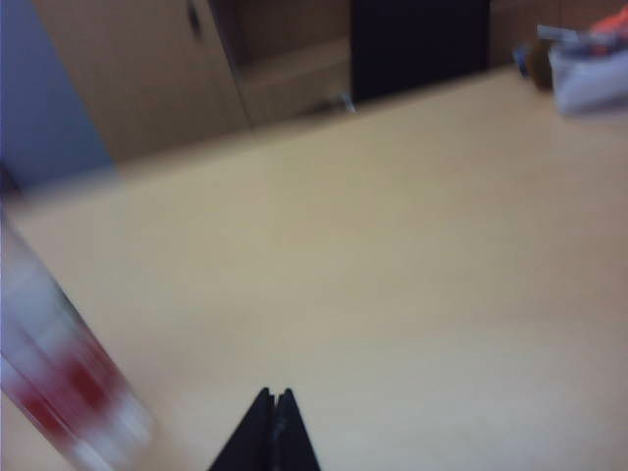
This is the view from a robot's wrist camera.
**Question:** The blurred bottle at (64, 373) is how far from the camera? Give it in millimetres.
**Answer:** 308

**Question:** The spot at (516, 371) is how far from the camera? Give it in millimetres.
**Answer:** 293

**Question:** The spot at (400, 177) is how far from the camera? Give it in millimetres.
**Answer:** 590

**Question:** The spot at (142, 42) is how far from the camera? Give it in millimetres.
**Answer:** 1473

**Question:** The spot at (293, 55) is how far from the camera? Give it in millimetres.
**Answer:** 1753

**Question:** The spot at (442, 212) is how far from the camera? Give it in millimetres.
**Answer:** 487

